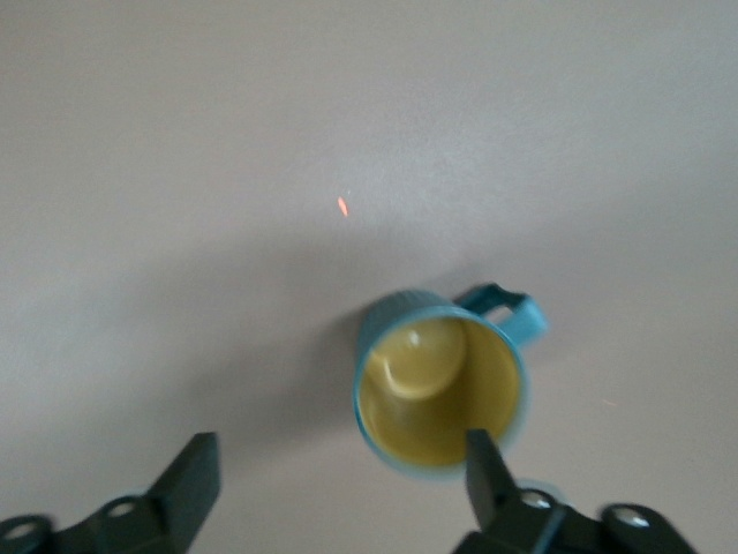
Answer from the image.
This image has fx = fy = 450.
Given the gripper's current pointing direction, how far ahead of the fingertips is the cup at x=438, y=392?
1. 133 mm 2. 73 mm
1.
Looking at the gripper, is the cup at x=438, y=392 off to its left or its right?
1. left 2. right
2.
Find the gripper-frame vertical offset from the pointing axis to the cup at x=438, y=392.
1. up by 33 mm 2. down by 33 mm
2.
